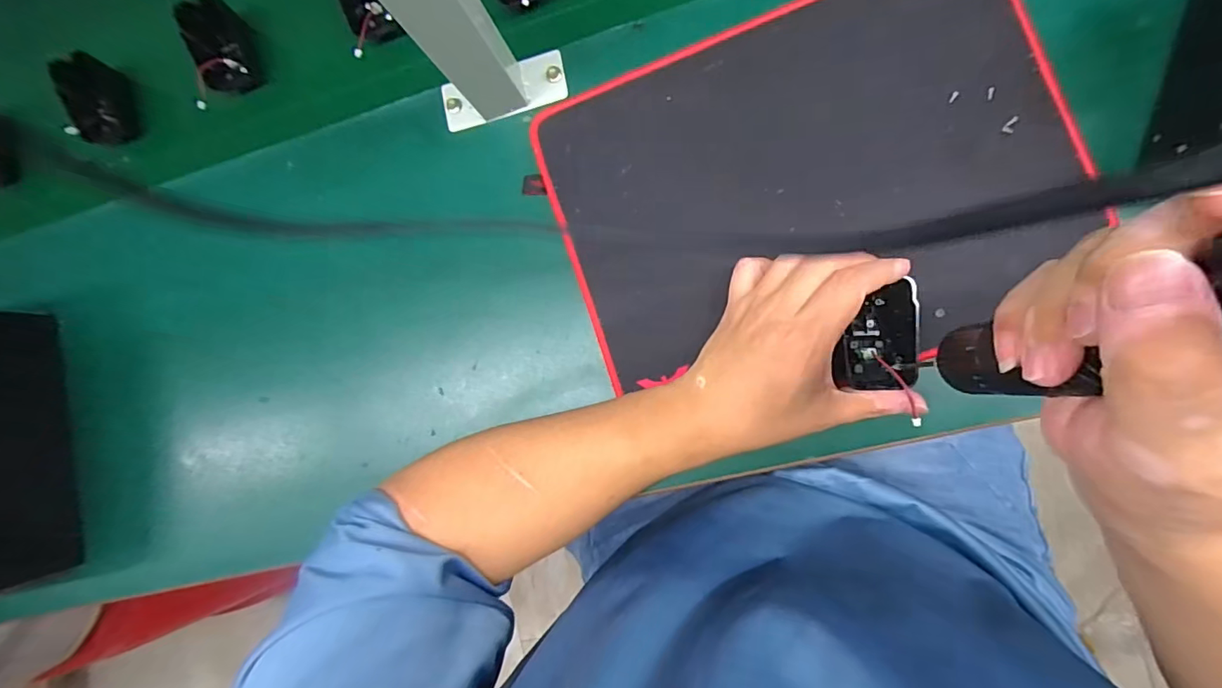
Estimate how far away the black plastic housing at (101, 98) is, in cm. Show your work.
Edge pixels: (78, 50), (117, 145)
Physical size ≈ 9.1 cm
Size in the image = √((117 − 78)² + (145 − 50)²) = 103 px
Focal length ≈ 520 px
Distance from the camera = focal length × physical size ÷ size in the image = 520 × 9.1 ÷ 103 = 45.9 cm
